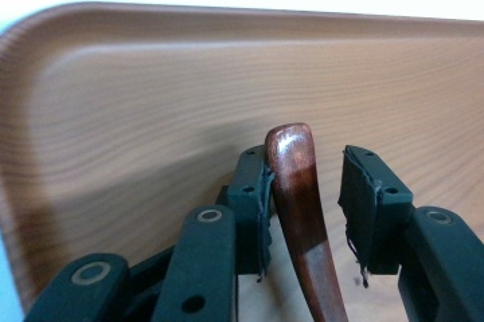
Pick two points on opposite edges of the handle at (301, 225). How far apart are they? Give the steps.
Actual size ≈ 1.4 cm
Endpoints: (282, 229), (323, 221)
Apparent size = sqrt((323 - 282)^2 + (229 - 221)^2) = 42 px
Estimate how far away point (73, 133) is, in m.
0.084
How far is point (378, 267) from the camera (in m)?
0.079
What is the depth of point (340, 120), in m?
0.141
